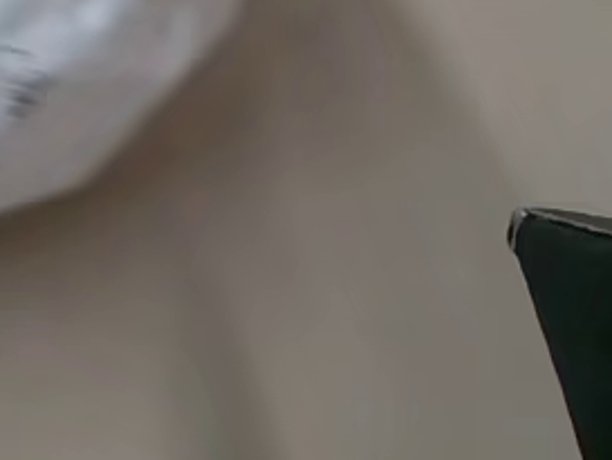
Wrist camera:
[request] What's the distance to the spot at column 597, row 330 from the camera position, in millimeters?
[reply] That's 88mm.
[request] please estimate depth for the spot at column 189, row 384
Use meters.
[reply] Looks like 0.17m.
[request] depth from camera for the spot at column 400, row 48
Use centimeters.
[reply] The spot at column 400, row 48 sits about 20cm away.
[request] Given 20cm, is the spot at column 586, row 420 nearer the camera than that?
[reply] yes
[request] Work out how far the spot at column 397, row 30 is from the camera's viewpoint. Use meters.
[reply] Looks like 0.20m.
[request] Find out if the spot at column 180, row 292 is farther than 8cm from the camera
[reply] yes
